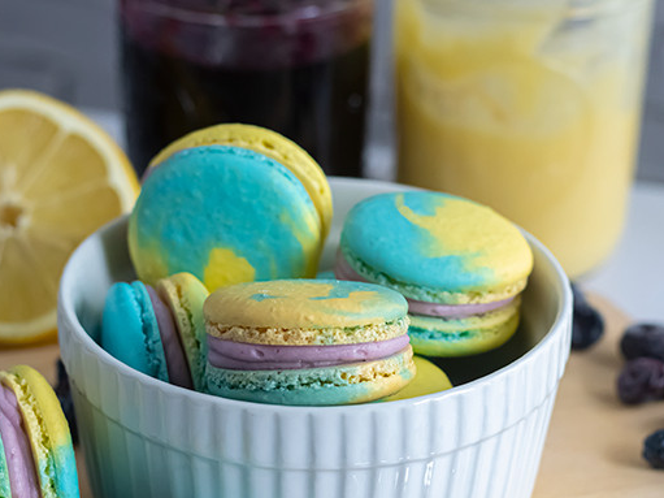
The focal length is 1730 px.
- farther from lens, the spot at pixel (494, 0) or the white ceramic ramekin: The spot at pixel (494, 0)
- sensor-to-green macaron shell at (312, 382) distance: 33.5 cm
- depth gap the spot at pixel (495, 168) vs the purple macaron filling at (299, 353): 15.4 cm
- viewer distance to the spot at pixel (286, 14): 46.7 cm
- line length the green macaron shell at (312, 382) to the white ceramic ramekin at (320, 455): 1.4 cm
